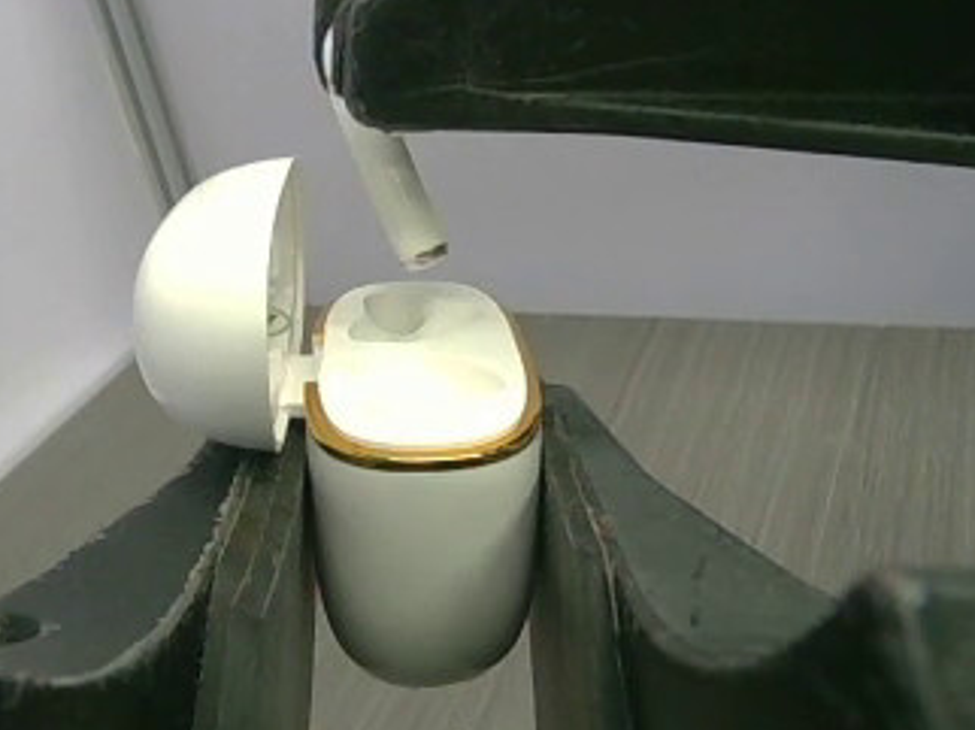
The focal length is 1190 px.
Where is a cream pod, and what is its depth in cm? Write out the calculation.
Position in the image: (419, 392)
Endpoints: (203, 186), (526, 614)
Span in pixels = sqrt((526 - 203)^2 + (614 - 186)^2) = 536 px
Real span: about 5.3 cm
Depth = focal length * real span / span in pixels = 1190 * 5.3 / 536 = 11.8 cm
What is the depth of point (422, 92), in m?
0.120
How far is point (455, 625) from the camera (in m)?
0.112
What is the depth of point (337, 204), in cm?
96.7
